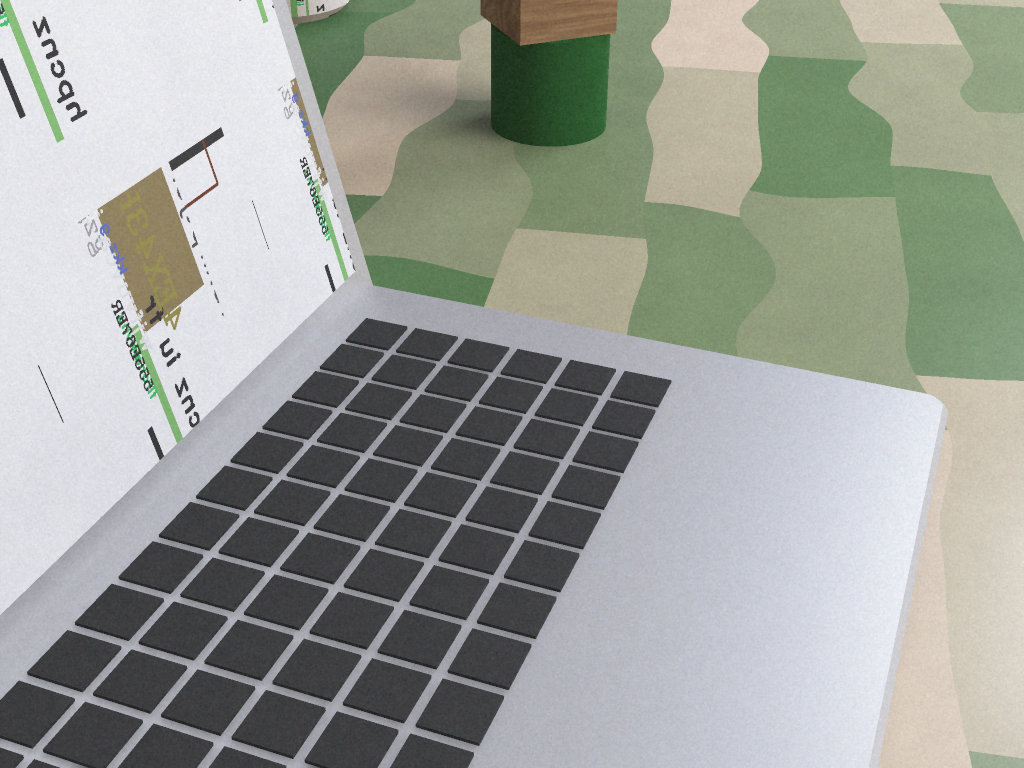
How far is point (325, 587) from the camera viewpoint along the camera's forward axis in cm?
35.8

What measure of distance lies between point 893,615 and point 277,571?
6.40 inches

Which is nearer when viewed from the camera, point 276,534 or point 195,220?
point 276,534

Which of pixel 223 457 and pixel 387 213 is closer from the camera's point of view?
pixel 223 457

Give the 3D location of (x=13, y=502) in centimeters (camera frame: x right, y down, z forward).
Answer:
(-12.5, 3.0, 34.0)

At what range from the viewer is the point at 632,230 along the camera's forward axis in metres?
0.567

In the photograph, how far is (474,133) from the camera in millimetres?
656

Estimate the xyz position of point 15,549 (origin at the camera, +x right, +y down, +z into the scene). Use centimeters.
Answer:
(-12.5, 4.2, 34.0)

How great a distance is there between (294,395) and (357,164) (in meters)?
0.216

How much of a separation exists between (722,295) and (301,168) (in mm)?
169

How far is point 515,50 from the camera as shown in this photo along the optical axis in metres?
0.623

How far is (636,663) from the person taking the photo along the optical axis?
1.100ft

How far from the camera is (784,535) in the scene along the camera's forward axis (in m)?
0.378

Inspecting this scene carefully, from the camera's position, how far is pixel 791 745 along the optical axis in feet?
1.027

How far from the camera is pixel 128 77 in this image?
1.253 ft

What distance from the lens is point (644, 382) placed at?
1.453ft

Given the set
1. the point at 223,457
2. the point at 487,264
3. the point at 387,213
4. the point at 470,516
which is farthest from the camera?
the point at 387,213

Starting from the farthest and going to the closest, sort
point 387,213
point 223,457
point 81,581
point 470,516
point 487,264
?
point 387,213 → point 487,264 → point 223,457 → point 470,516 → point 81,581

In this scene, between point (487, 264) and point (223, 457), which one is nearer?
point (223, 457)

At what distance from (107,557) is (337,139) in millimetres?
326

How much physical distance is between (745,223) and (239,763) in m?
0.348

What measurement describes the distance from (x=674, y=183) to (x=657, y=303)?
0.112 m

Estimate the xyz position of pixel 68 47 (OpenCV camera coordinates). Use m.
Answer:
(-0.118, -0.090, 0.361)
